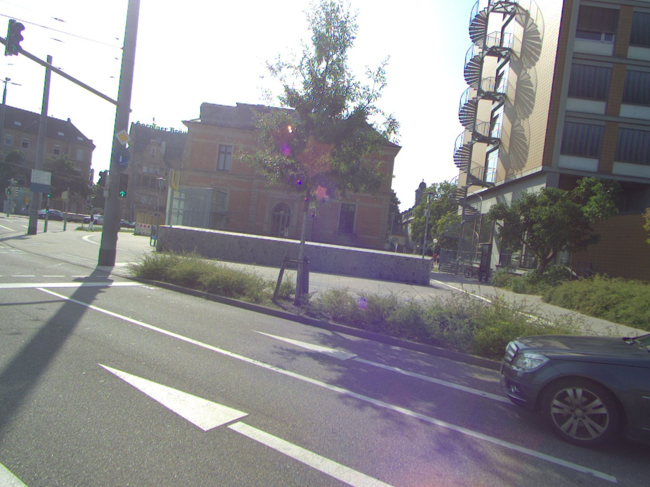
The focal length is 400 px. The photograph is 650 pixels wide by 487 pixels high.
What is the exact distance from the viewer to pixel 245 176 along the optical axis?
38307 mm

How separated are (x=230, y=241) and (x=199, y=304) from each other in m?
12.2

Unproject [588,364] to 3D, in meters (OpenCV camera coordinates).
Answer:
(2.53, 1.12, 3.84)

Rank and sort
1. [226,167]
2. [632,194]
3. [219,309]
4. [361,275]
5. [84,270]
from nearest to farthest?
[219,309] < [84,270] < [361,275] < [632,194] < [226,167]

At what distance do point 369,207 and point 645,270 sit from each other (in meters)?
21.4

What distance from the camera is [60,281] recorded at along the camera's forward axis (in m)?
9.67

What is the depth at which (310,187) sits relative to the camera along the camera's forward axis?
29.9 feet

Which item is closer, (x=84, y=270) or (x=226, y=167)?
(x=84, y=270)

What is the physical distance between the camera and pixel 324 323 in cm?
809

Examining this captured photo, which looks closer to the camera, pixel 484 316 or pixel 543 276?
pixel 484 316

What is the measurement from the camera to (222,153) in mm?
38692

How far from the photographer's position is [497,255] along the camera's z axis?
3193 centimetres

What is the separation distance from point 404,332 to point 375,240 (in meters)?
30.4

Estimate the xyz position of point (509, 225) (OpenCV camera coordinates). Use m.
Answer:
(11.64, -1.09, 25.41)

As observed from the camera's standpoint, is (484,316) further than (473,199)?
No

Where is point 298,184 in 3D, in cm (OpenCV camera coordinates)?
(-61, -132, 931)

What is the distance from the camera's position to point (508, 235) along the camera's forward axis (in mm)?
24767

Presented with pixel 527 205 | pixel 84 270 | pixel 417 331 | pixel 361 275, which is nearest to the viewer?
pixel 417 331

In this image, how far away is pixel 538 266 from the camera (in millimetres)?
27772

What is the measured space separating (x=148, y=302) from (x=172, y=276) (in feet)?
9.59

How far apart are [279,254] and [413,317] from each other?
13.4 meters

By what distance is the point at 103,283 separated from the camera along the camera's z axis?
10239 mm

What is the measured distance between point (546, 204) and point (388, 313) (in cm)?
2019
